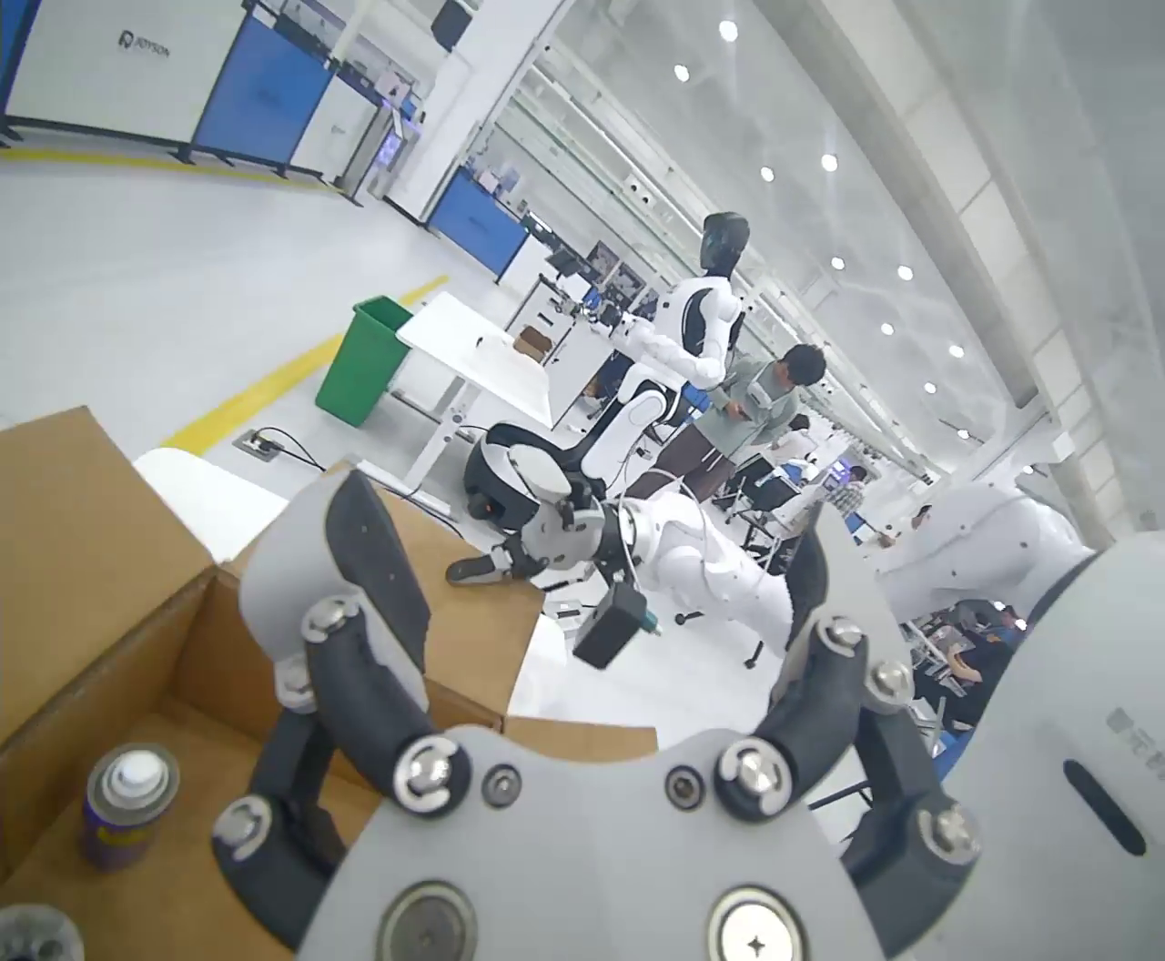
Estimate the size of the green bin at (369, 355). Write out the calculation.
Real span ≈ 56.9 cm
Edges: (342, 420), (393, 300)
Span in pixels = √((393 - 342)² + (420 - 300)²) = 130 px
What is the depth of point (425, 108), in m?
5.909
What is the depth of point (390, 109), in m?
4.903
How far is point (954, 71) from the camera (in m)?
5.520
